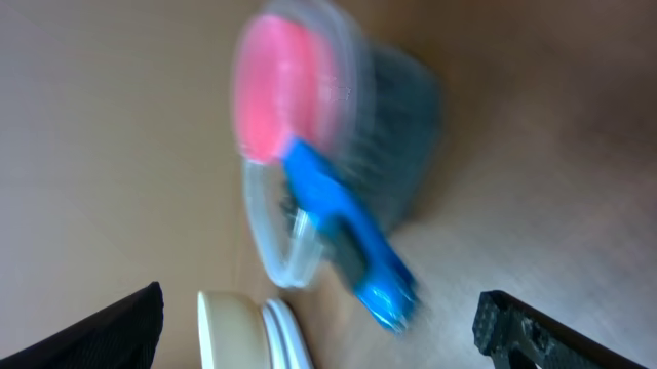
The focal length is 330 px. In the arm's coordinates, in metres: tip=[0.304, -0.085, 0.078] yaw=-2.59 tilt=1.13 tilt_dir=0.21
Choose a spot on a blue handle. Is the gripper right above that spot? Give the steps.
Blue handle: pixel (384, 292)
Where the gripper would land: (375, 293)
Gap right in the picture: about 0.003 m
Gap up in the picture: about 0.002 m
Picture right, in the arm's axes = (cos(yaw), sin(yaw)) = (cos(-2.59), sin(-2.59)) = (-0.852, -0.524)
Picture up, in the arm's axes = (-sin(yaw), cos(yaw)) = (0.524, -0.852)
Move = gap right * picture right + gap up * picture up = 0.003 * (-0.852, -0.524) + 0.002 * (0.524, -0.852) = (-0.002, -0.003) m
Goal = tip + move = (0.304, -0.085) + (-0.002, -0.003) = (0.302, -0.088) m
Length of the move = sqrt((-0.002)^2 + (-0.003)^2) = 0.004 m
Lined up (within 0.02 m)? 0.004 < 0.02, so yes
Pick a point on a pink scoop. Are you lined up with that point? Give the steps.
Pink scoop: pixel (283, 108)
Where the gripper would land: (375, 293)
Gap right in the picture: about -0.065 m
Gap up in the picture: about 0.061 m
Picture right, in the arm's axes = (cos(yaw), sin(yaw)) = (cos(-2.59), sin(-2.59)) = (-0.852, -0.524)
Picture up, in the arm's axes = (-sin(yaw), cos(yaw)) = (0.524, -0.852)
Move = gap right * picture right + gap up * picture up = -0.065 * (-0.852, -0.524) + 0.061 * (0.524, -0.852) = (0.087, -0.018) m
Goal = tip + move = (0.304, -0.085) + (0.087, -0.018) = (0.391, -0.103) m
Length of the move = sqrt(0.087^2 + (-0.018)^2) = 0.089 m
Lined up (within 0.02 m)? 0.089 >= 0.02, so no
